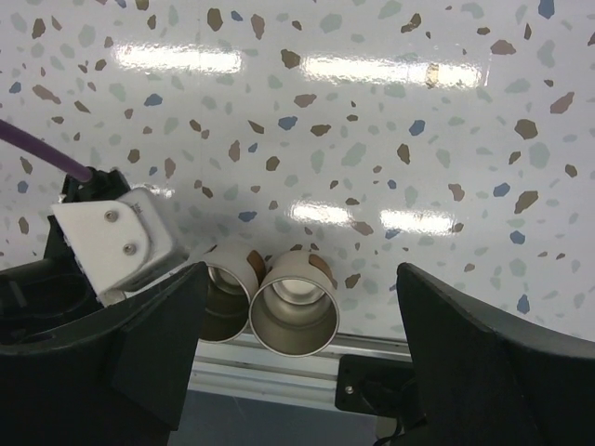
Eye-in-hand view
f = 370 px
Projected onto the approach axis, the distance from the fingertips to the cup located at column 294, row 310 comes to 4 inches.
